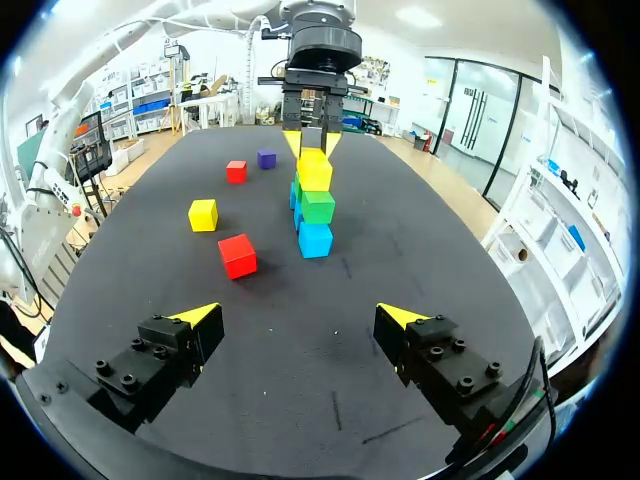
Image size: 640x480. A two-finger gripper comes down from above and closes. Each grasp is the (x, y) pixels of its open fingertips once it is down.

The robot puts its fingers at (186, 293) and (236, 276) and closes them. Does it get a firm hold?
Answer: No

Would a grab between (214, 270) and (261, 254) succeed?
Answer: Yes

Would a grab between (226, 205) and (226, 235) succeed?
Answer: No

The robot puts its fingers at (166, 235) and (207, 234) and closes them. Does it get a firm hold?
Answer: No

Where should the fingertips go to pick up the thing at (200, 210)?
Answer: [[186, 221], [224, 220]]

